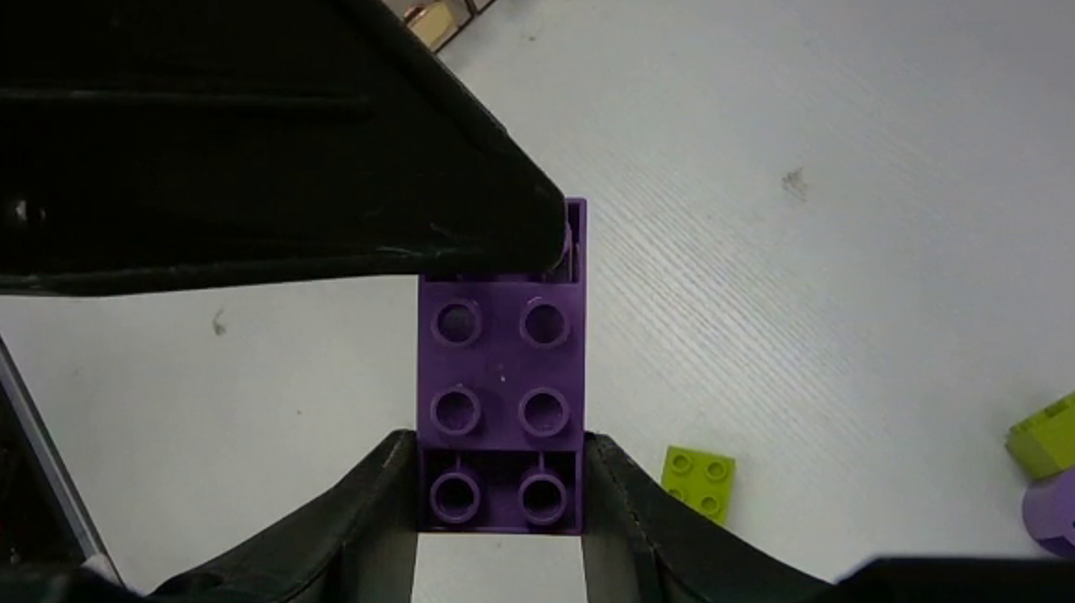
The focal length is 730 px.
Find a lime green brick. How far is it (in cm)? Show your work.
Location: (1055, 440)
Opposite edges: (1046, 409), (1073, 464)
Size in pixels = sqrt((1073 - 1046)**2 + (464 - 409)**2) = 61 px
True size ~ 2.3 cm
Depth = focal length * true size / size in pixels = 730 * 2.3 / 61 = 27.5 cm
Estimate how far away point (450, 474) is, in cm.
13.3
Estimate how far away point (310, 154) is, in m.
0.10
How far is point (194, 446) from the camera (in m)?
0.45
